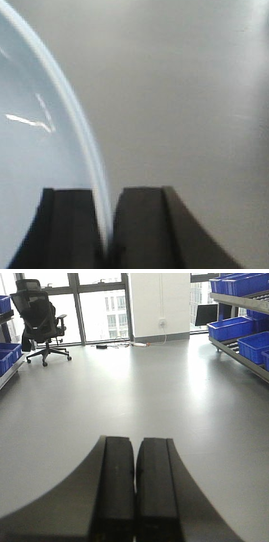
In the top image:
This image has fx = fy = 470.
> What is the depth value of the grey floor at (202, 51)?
2469 mm
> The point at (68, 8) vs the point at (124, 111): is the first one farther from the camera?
yes
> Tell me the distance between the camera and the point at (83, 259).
88 mm
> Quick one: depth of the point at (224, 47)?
2511 mm
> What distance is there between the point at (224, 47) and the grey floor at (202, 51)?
131 mm
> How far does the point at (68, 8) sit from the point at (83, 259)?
2941 mm
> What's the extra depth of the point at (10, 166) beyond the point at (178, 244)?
56 mm
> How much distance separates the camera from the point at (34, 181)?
144 mm
